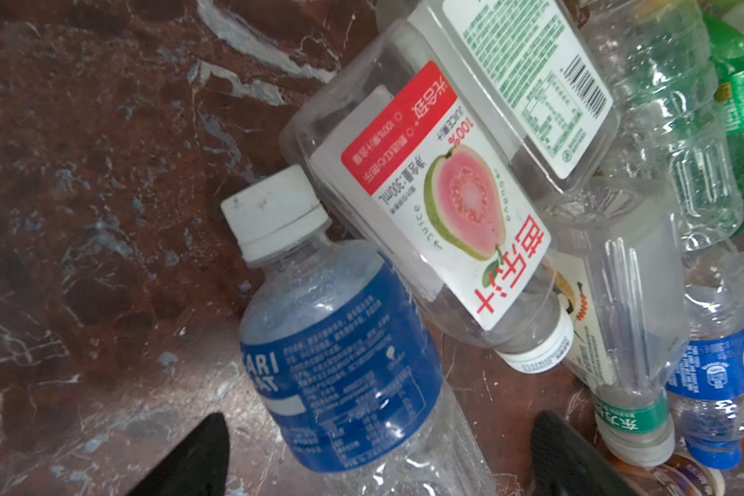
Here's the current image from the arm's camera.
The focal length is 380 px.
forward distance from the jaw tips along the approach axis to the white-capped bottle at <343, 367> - 2.1 cm
